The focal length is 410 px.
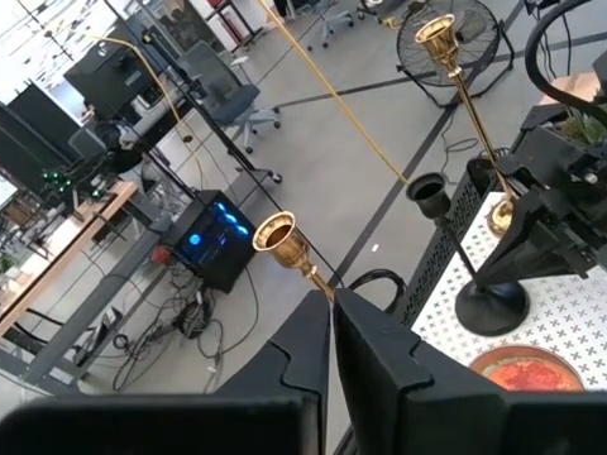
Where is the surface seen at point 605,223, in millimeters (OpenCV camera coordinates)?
(218, -3, 301)

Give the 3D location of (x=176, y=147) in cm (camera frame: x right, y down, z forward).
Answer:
(-119.9, -75.6, 381.7)

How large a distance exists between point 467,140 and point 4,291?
2893 millimetres

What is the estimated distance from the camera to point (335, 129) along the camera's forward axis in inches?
131.16

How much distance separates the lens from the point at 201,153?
3945mm

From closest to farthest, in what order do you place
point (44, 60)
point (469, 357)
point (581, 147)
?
point (581, 147), point (469, 357), point (44, 60)

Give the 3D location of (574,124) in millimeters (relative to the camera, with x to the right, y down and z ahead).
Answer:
(369, -140, 568)

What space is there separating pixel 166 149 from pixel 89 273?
129.7 cm

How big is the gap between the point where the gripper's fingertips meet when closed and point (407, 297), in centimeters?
41.3

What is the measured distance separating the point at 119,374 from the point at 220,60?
2898 mm

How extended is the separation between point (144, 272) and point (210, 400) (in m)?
3.002

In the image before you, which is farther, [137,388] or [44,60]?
[44,60]

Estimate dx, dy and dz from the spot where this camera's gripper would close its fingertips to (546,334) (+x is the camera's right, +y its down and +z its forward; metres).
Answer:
(0.207, 0.074, 0.253)

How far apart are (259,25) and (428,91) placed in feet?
12.933

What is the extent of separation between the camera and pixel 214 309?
2571mm

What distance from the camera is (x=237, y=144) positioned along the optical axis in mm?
4028

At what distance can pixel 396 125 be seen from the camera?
9.282 ft

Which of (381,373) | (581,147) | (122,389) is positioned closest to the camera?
(381,373)

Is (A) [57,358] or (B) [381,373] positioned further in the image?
(A) [57,358]

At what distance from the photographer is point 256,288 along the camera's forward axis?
2455 millimetres

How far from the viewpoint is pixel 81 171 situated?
2713 mm

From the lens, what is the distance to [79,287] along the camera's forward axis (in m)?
3.184

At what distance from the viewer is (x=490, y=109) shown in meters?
2.344

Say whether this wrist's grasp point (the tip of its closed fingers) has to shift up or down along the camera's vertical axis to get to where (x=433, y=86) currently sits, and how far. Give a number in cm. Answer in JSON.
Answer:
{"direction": "up", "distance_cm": 92.9}

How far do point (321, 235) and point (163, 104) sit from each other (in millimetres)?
1413

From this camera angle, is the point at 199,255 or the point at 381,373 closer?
the point at 381,373

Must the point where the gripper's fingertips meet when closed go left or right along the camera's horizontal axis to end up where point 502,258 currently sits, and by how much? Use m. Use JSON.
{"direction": "right", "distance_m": 0.165}
